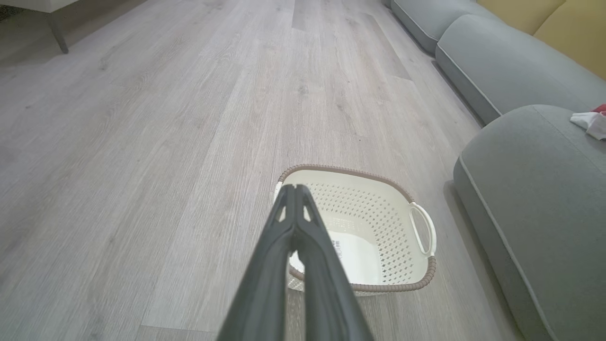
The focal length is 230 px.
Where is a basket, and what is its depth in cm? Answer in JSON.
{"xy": [367, 207], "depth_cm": 56.9}
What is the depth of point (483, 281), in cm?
57.5
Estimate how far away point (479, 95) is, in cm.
117.0
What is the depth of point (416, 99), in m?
1.191
